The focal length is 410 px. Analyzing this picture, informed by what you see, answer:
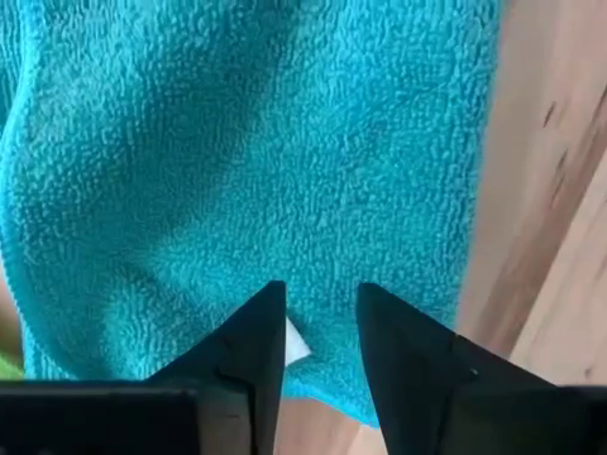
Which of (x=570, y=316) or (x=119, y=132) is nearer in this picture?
(x=119, y=132)

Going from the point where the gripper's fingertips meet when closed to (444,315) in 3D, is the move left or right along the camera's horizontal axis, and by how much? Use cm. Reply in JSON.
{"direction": "right", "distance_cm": 3.8}

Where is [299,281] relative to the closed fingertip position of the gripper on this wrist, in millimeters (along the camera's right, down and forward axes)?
(-8, -3, 19)

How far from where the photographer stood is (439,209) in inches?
4.81

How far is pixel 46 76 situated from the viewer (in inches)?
4.23

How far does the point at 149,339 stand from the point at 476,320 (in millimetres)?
110

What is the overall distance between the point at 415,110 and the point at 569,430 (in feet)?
0.30

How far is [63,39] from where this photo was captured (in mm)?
107

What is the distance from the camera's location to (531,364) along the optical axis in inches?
5.86

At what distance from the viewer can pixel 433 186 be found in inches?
4.73

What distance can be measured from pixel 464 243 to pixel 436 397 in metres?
0.07

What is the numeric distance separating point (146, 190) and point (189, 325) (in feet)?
0.14

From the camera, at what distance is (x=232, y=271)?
128 millimetres

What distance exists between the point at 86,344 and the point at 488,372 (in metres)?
0.12

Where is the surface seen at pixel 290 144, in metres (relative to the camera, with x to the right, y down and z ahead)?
(-0.004, -0.024, 0.121)

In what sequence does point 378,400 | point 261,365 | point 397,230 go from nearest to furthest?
point 261,365 → point 378,400 → point 397,230

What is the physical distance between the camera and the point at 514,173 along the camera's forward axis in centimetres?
13.0

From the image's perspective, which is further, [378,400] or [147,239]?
[147,239]

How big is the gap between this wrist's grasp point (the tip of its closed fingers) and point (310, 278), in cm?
2.0

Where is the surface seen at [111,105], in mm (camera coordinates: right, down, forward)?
(-51, -33, 108)

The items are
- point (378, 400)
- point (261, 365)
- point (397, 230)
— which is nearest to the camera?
point (261, 365)

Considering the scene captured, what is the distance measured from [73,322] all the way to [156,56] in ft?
0.27

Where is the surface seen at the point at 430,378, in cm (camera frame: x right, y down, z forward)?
(2.0, 2.4, 6.6)

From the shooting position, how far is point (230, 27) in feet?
0.35

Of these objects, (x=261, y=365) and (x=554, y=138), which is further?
(x=554, y=138)

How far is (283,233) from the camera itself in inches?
4.97

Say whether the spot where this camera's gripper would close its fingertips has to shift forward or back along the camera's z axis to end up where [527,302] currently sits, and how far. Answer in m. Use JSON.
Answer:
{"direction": "forward", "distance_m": 0.033}
